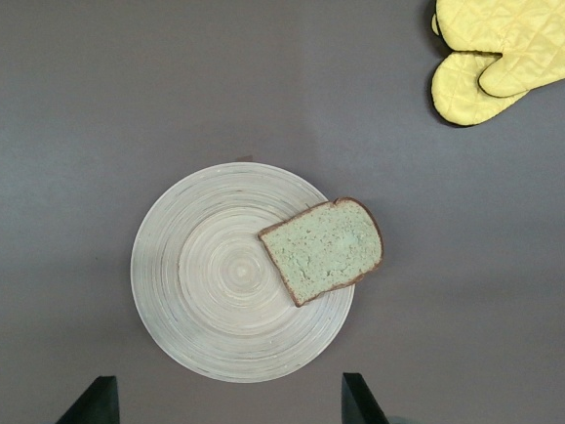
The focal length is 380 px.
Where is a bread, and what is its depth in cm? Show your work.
Location: (323, 250)
Opposite edges: (278, 270), (377, 225)
Apparent size = √((377 - 278)² + (270 - 225)²) = 109 px
Real size ≈ 14.0 cm
Depth = focal length · real size / apparent size = 380 · 14.0 / 109 = 48.8 cm
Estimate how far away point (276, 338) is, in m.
0.53
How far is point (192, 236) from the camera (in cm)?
52.4
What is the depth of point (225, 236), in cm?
52.8
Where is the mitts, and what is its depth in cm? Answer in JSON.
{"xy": [492, 59], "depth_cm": 49.2}
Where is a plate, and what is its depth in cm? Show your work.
Location: (209, 283)
Opposite edges: (203, 169), (271, 380)
Apparent size = √((271 - 203)² + (380 - 169)²) = 222 px
Real size ≈ 30.3 cm
Depth = focal length · real size / apparent size = 380 · 30.3 / 222 = 51.9 cm
